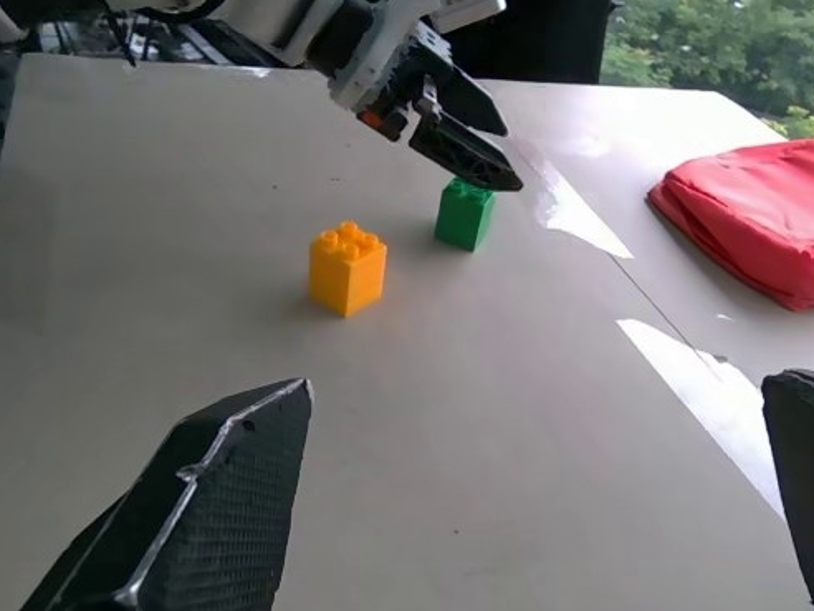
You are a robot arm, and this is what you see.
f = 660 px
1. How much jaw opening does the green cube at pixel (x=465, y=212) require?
1.4 inches
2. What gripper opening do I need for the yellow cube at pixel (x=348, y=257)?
1.6 inches
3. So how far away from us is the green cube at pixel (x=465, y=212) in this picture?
17.1 inches
